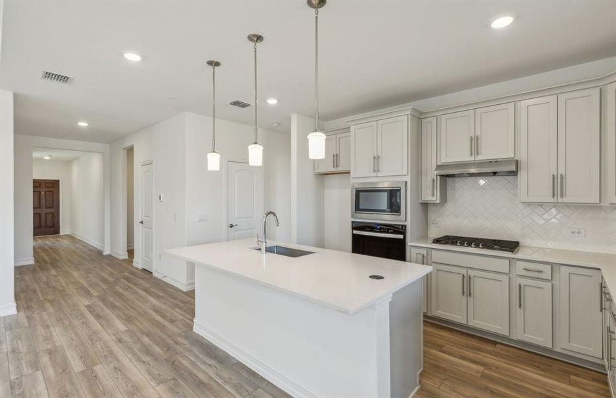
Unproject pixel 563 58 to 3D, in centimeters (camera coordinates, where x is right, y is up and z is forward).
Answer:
(233, 129, 275)

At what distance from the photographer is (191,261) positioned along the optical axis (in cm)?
266

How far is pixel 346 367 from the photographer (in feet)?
6.28

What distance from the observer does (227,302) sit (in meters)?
2.85

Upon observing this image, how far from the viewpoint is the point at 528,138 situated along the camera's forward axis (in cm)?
294

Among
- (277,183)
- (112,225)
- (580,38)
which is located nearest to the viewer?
(580,38)

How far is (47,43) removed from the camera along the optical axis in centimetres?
245

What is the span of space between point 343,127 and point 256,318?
119 inches

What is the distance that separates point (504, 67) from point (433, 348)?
2.81 m

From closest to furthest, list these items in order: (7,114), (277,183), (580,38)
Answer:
(580,38) → (7,114) → (277,183)

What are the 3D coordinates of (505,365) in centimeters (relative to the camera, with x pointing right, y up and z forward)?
(170, -144, 260)

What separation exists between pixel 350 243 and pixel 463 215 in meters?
1.55

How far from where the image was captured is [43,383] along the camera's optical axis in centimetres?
236

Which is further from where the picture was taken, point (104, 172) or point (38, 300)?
point (104, 172)

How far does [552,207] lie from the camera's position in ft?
10.1

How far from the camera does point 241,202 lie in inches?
207

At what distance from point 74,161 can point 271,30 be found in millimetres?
10651

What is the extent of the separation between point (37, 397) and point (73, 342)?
2.88 feet

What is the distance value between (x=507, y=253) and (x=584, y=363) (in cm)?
105

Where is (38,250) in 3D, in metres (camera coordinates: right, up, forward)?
(-6.92, -1.32, 7.71)

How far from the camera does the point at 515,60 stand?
279 cm

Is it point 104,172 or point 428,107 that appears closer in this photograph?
point 428,107

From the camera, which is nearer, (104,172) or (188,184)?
(188,184)
